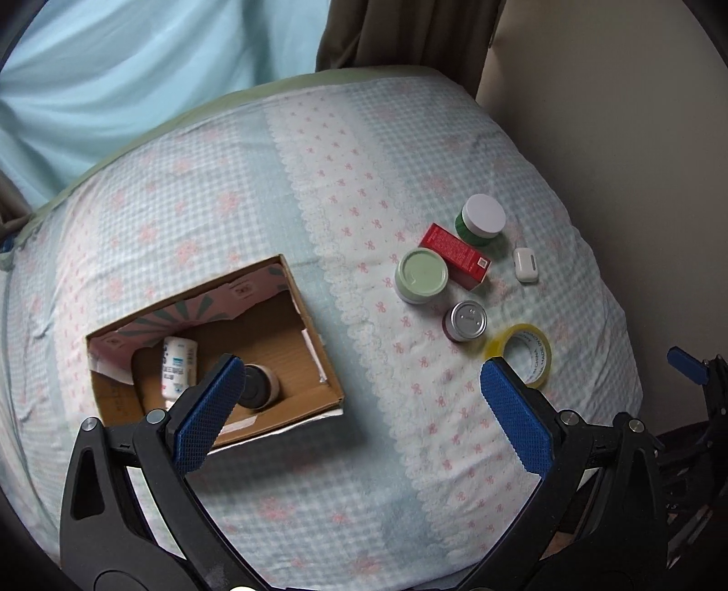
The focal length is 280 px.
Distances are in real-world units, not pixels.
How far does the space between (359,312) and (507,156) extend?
0.458 meters

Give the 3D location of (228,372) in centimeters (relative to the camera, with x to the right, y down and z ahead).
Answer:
(-5.2, 3.6, 9.4)

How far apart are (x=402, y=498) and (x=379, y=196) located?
0.451 m

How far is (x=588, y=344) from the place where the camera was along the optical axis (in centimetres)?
36.5

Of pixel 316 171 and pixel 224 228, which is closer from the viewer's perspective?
pixel 224 228

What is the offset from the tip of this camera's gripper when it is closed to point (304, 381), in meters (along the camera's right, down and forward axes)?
(-0.076, 0.097, 0.202)

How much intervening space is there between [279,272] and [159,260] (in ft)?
0.810

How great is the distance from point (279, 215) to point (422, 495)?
1.501ft

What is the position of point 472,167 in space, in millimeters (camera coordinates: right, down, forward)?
(205, -209, 475)

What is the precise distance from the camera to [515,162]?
1.655 ft

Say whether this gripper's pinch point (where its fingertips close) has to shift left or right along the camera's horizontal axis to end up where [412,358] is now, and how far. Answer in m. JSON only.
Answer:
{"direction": "right", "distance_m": 0.065}

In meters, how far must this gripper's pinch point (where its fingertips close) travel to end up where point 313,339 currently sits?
0.145

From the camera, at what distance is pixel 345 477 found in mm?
293

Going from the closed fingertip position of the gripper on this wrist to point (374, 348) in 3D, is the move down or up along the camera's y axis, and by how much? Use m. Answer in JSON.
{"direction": "down", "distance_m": 0.058}

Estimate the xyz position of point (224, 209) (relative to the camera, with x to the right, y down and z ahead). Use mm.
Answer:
(-229, -112, 409)

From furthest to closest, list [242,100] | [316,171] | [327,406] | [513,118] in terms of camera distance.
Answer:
[513,118], [242,100], [316,171], [327,406]

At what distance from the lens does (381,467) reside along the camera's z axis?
0.301m

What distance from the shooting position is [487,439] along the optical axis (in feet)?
1.029

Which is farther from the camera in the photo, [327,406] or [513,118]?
[513,118]

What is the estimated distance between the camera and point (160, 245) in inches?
14.90

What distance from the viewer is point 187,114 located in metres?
0.496

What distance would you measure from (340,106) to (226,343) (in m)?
0.499

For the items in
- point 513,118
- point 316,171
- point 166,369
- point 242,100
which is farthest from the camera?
point 513,118

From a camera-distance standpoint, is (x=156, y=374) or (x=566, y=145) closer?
(x=156, y=374)

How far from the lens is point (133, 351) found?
306 mm

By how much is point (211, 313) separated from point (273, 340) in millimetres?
89

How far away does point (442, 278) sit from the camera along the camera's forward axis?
0.359m
